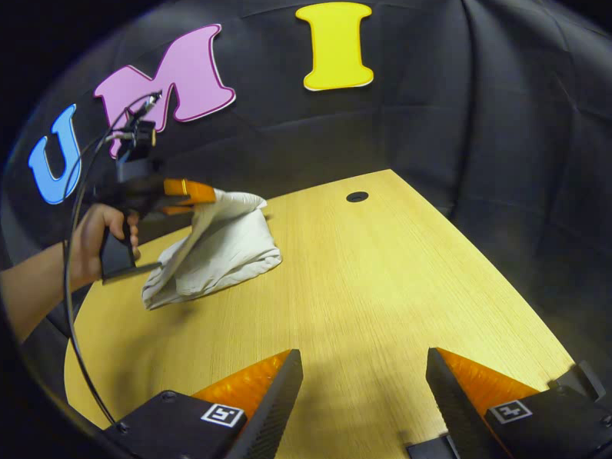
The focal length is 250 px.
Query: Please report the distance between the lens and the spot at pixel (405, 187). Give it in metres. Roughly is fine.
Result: About 0.57 metres
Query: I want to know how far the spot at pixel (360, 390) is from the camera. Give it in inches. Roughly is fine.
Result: About 8 inches
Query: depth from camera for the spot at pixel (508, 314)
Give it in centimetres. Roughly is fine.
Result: About 21 centimetres
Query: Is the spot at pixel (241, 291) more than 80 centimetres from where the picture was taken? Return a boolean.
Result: False
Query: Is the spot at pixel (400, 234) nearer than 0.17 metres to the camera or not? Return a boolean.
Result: False
